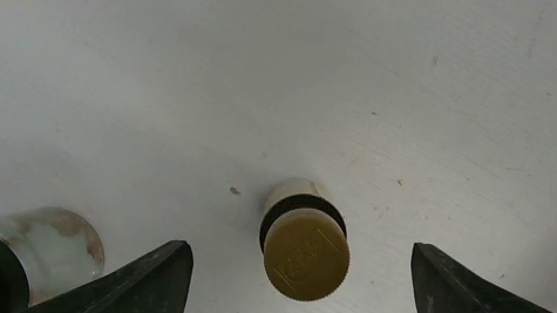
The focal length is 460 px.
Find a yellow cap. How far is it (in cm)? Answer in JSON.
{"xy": [307, 254], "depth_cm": 14.4}
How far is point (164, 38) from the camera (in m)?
0.287
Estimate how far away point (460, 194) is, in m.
0.303
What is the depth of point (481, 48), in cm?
29.8
